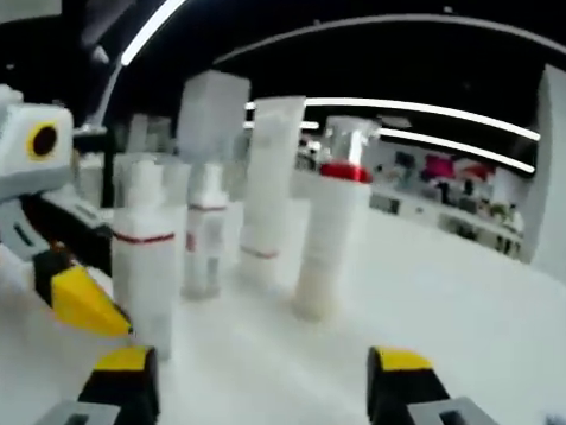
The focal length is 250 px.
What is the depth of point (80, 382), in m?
0.109
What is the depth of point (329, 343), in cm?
19.4
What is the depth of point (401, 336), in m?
0.207
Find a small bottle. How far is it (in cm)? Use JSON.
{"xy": [209, 200], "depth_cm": 19.1}
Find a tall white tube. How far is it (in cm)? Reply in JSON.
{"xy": [274, 143], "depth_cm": 21.4}
